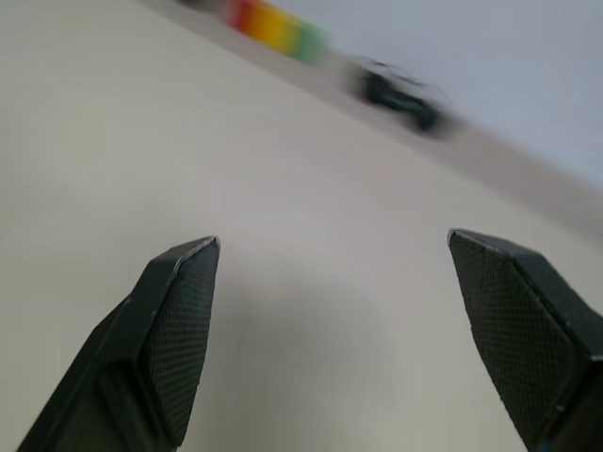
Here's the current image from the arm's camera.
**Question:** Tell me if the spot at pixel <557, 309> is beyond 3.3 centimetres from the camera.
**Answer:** Yes

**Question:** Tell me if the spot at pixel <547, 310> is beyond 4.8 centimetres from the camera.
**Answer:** Yes

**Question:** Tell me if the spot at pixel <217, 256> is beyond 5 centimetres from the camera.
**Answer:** Yes

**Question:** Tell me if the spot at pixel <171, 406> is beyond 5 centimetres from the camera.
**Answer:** Yes

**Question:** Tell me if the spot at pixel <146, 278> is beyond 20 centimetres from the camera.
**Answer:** No

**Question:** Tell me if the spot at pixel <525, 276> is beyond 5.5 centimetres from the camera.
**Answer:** Yes

